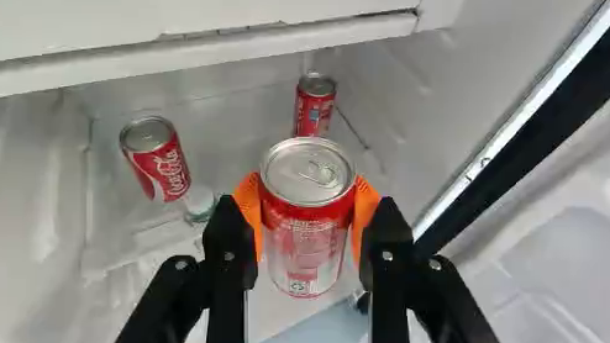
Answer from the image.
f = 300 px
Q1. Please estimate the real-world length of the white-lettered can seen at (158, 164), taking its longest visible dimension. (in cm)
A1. 11.0

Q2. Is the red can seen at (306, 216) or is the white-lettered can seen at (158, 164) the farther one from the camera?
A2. white-lettered can

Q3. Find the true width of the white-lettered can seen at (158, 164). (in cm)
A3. 5.2

